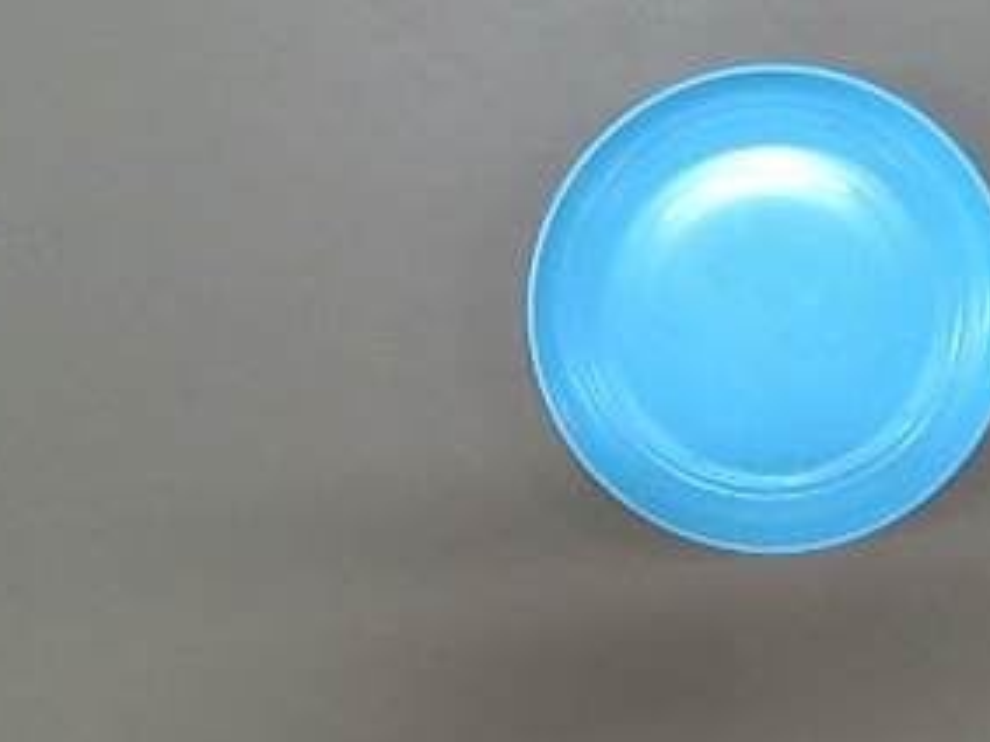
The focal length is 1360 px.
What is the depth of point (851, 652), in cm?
58.8
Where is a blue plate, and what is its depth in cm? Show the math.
Location: (774, 281)
Edges: (774, 68), (774, 551)
Size in the image = 551 − 68 = 483 px
Actual size ≈ 19.5 cm
Distance = focal length × actual size ÷ size in the image = 1360 × 19.5 ÷ 483 = 54.9 cm
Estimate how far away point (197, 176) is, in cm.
56.5
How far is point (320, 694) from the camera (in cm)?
59.2
